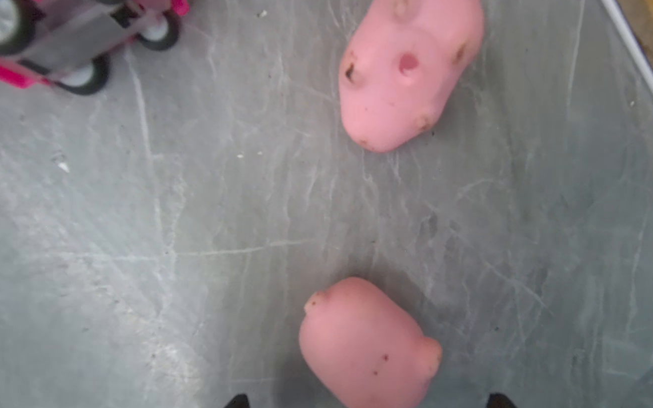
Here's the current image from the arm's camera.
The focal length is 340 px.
Question: What's the distance to the pink pig at x=368, y=354 from the camera position? (in centimetres)
Answer: Roughly 9.0cm.

Question: Range to the floor at x=109, y=240? (in centimetres)
Answer: Roughly 10.6cm.

Question: Find the depth of the point at x=513, y=3. (in centimetres)
Answer: Roughly 11.6cm.

